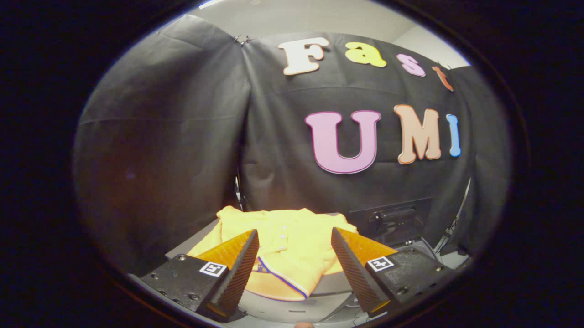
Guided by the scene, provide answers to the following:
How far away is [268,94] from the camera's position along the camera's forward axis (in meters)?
0.586

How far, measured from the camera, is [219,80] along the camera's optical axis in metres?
0.436

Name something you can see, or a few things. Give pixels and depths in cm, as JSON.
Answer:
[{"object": "black handle", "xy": [394, 214], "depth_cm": 38.5}]

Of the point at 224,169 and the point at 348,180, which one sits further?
the point at 348,180

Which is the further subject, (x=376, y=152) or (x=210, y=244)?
(x=376, y=152)

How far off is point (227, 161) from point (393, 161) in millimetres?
686

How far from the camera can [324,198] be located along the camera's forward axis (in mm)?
666

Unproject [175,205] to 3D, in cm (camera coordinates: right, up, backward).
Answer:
(-36.8, -12.4, -33.8)

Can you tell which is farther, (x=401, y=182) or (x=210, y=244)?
(x=401, y=182)

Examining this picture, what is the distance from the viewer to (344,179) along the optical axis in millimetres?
628

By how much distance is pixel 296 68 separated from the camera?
53.2cm

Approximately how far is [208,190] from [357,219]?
0.501 metres

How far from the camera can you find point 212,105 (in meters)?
0.433

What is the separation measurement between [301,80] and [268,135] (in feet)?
1.071

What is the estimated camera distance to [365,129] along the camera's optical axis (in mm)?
548

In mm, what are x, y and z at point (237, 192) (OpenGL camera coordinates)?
(-251, -112, -603)

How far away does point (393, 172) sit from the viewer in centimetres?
56.7

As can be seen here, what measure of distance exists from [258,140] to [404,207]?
63.6cm
